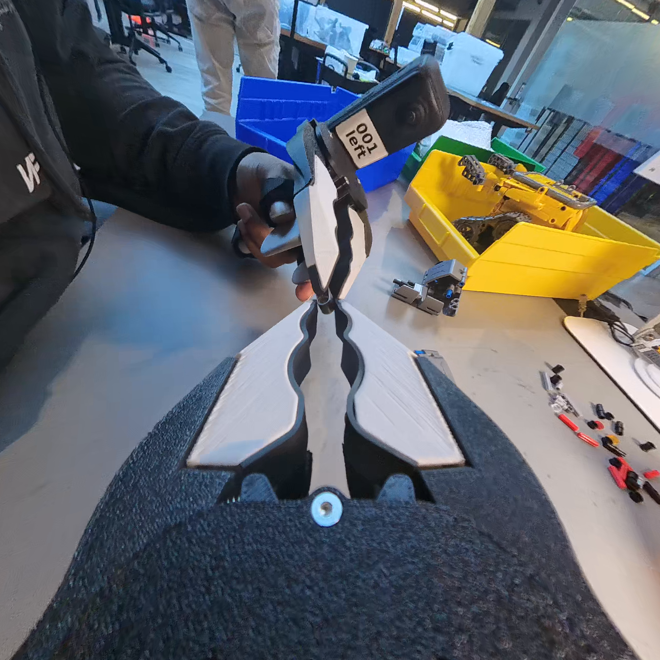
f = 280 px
[request] Please give distance of point (443, 252) from point (86, 392). Measure in centimetres.
[reply] around 39.4 centimeters
[request] Please give distance of point (608, 147) from point (84, 16). Measure in centimetres.
[reply] around 550.3 centimeters
[request] Please give distance of point (150, 328) from point (468, 57). Measure in centimetres.
[reply] around 455.3 centimeters
[request] Tell me the distance from the viewpoint to point (84, 16). Measure in centimetres.
[reply] around 24.9 centimeters
